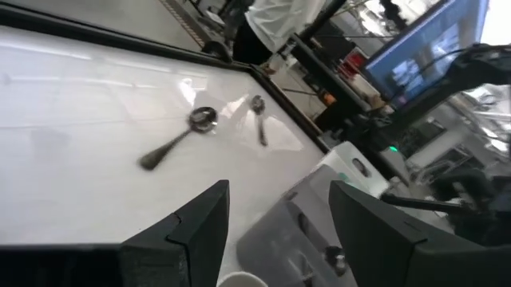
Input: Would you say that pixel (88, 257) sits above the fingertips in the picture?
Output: no
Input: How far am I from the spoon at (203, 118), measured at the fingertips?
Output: 285 mm
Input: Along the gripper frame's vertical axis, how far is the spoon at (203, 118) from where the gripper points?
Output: 35 mm down
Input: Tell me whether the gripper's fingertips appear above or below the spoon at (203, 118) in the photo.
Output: below
